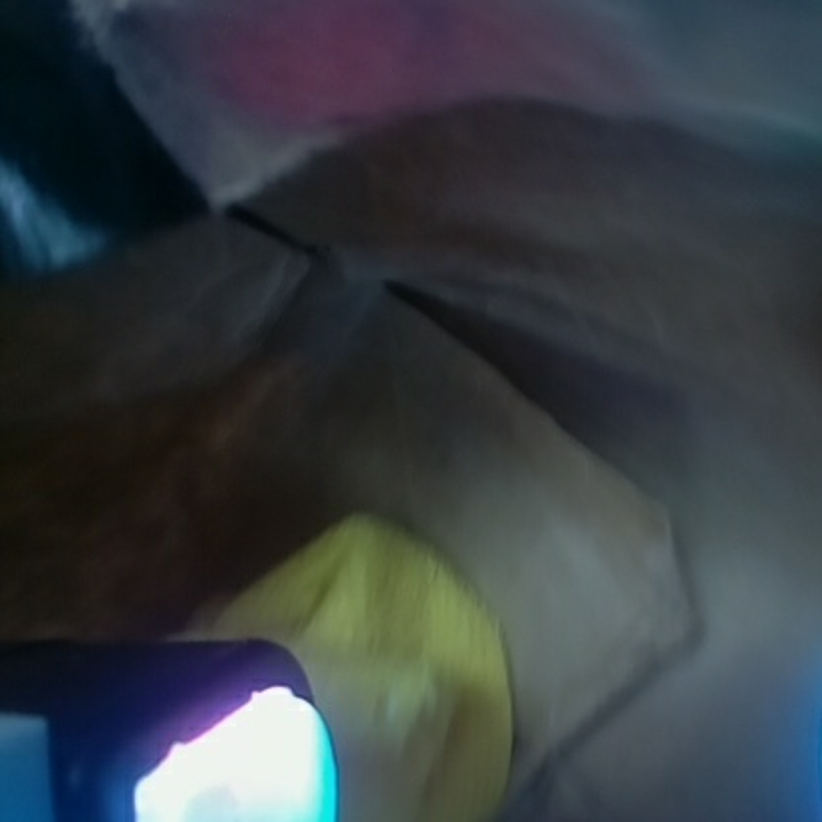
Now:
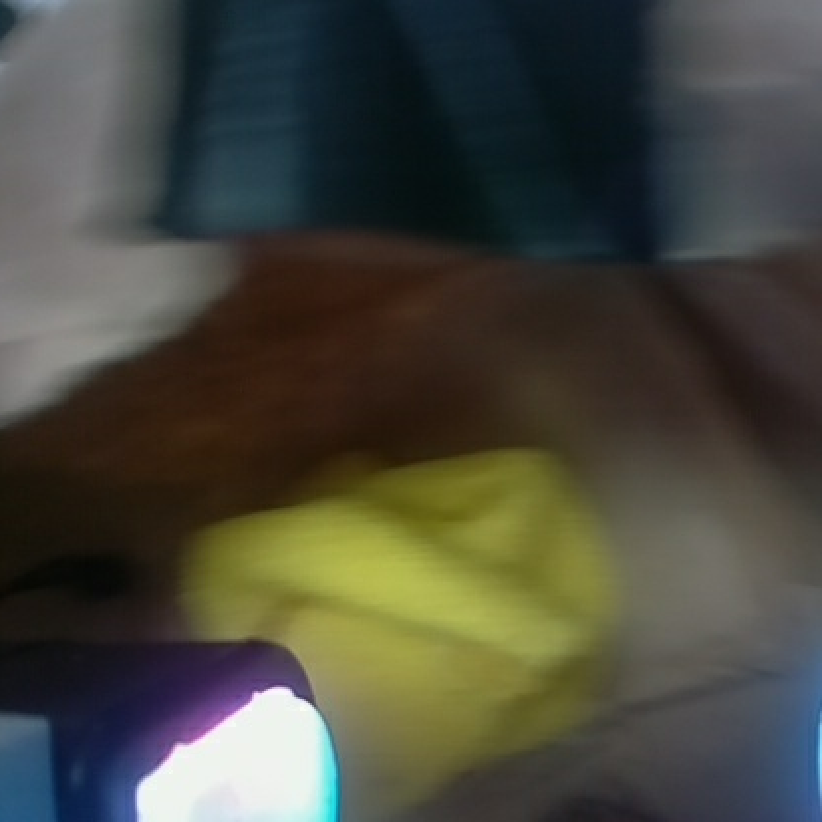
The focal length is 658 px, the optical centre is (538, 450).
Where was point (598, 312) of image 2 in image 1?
[386, 372]
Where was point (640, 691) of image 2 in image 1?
[557, 730]
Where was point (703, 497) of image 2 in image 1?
[543, 507]
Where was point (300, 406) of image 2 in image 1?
[139, 573]
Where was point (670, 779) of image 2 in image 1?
[623, 811]
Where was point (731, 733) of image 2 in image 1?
[664, 736]
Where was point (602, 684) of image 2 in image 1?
[517, 737]
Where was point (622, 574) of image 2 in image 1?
[496, 616]
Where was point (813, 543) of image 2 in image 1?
[661, 508]
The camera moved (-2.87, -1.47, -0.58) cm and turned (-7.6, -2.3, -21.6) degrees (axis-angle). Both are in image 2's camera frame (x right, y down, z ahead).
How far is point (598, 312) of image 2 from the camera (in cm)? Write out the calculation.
In image 1: (386, 372)
Lens distortion: small
With the camera's turn undone = (386, 372) rotated by (7.6, 2.3, 21.6) degrees = (466, 237)
Shift in x = 466 − 598 = -132 px
Pixels from centre = 466 − 538 = -72 px
Depth = (focal length × move right − pixels from centre × move ahead) ÷ shift = (658 × (-2.87) − (-72) × (-0.58)) ÷ (-132) = (-1888.46 − 41.76) ÷ (-132) = -1930.22 ÷ (-132) = 14.6 cm
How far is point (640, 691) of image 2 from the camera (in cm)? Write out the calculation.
In image 1: (557, 730)
Lens distortion: small
With the camera's turn undone = (557, 730) rotated by (7.6, 2.3, 21.6) degrees = (498, 626)
Shift in x = 498 − 640 = -142 px
Pixels from centre = 498 − 538 = -40 px
Depth = (focal length × move right − pixels from centre × move ahead) ÷ shift = (658 × (-2.87) − (-40) × (-0.58)) ÷ (-142) = (-1888.46 − 23.2) ÷ (-142) = -1911.66 ÷ (-142) = 13.5 cm
